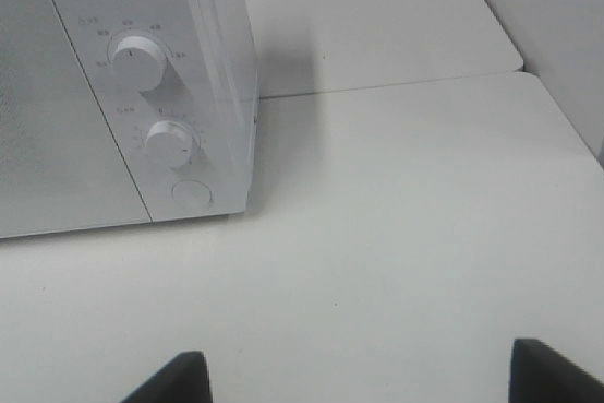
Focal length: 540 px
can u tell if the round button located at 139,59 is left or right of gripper Left
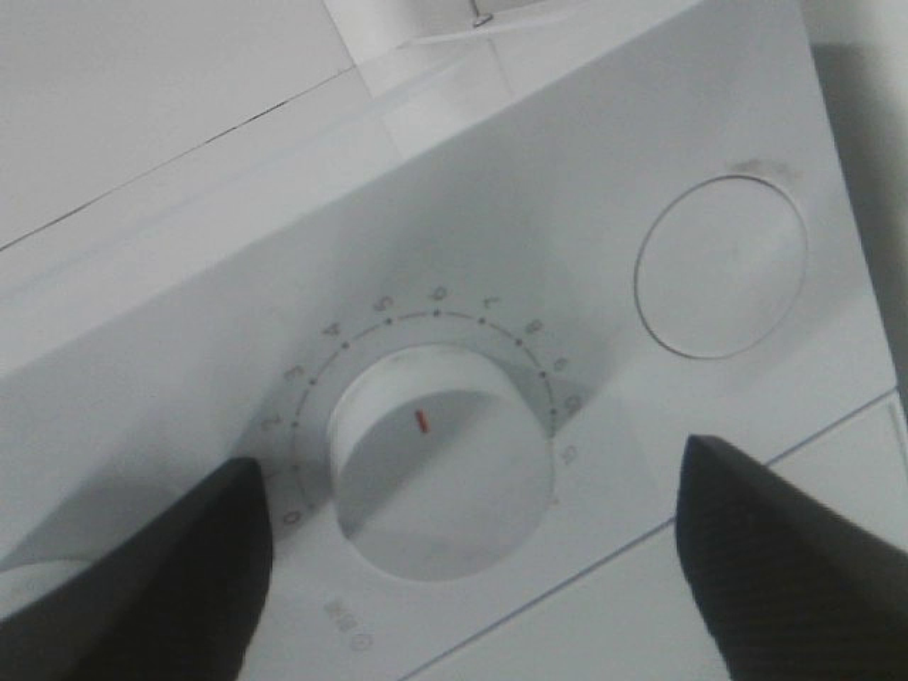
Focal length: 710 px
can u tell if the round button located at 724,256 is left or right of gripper Right
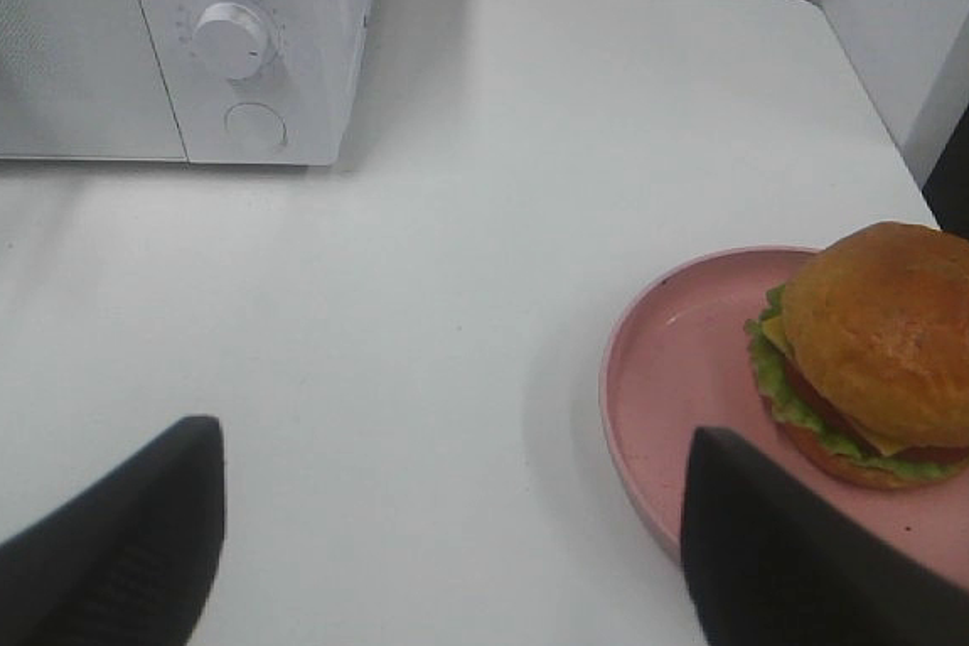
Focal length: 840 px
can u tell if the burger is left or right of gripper Right
